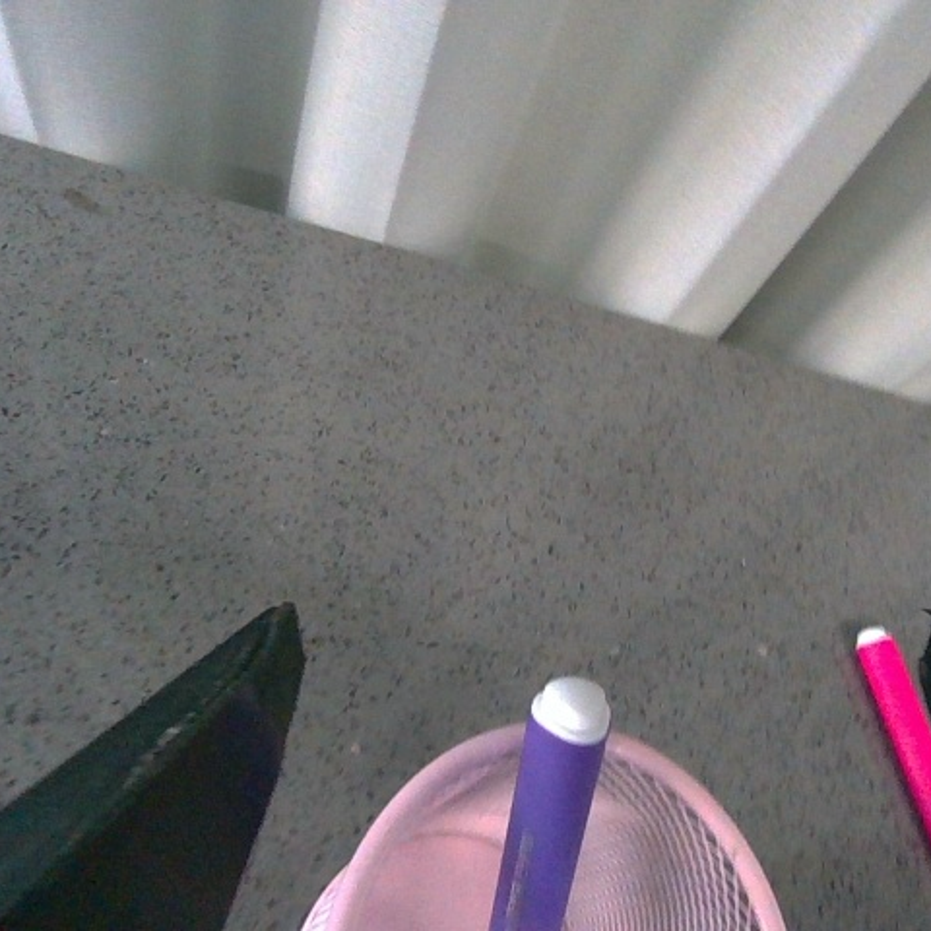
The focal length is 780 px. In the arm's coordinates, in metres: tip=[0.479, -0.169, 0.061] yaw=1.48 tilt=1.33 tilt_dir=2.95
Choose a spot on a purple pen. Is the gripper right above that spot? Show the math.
Purple pen: at (549, 815)
Spot straight below the gripper: (458, 808)
Error right in the picture: about 0.014 m
Error up in the picture: about -0.002 m
Picture right, in the arm's axes = (cos(yaw), sin(yaw)) = (cos(1.48), sin(1.48)) = (0.091, 0.996)
Picture up, in the arm's axes = (-sin(yaw), cos(yaw)) = (-0.996, 0.091)
Move = error right * picture right + error up * picture up = 0.014 * (0.091, 0.996) + (-0.002) * (-0.996, 0.091) = (0.003, 0.014) m
New position = tip + move = (0.479, -0.169) + (0.003, 0.014) = (0.482, -0.155) m
Distance to move = sqrt(0.003^2 + 0.014^2) = 0.014 m
Lined up (within 0.02 m)? 0.014 < 0.02, so yes
